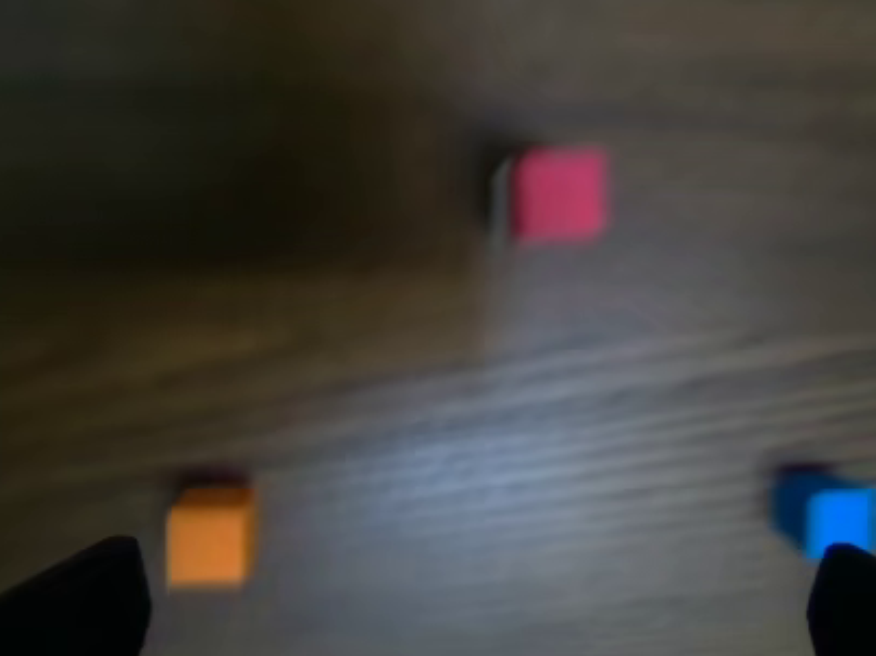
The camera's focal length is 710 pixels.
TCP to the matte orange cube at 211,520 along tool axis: 11.8 cm
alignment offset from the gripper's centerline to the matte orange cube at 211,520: left: 9.5 cm, down: 9.7 cm
